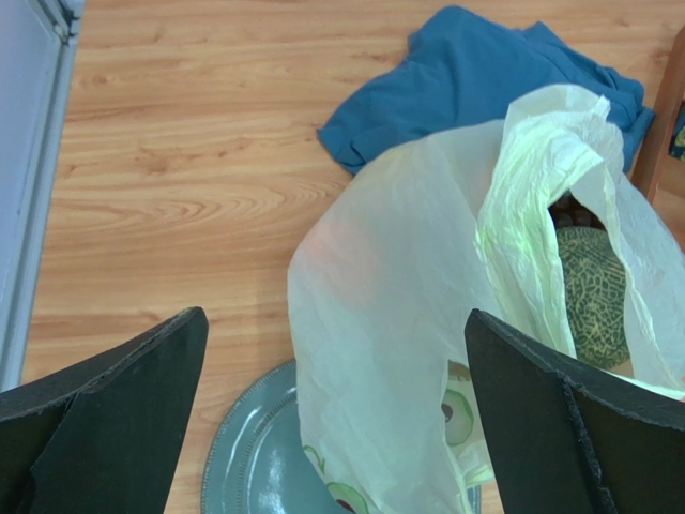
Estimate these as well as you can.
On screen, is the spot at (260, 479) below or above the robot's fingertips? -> below
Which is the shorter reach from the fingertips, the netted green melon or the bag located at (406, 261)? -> the bag
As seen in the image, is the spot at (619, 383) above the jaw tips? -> no
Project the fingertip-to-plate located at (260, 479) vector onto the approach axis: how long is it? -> approx. 21 mm
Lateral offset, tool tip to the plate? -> 63 mm to the left
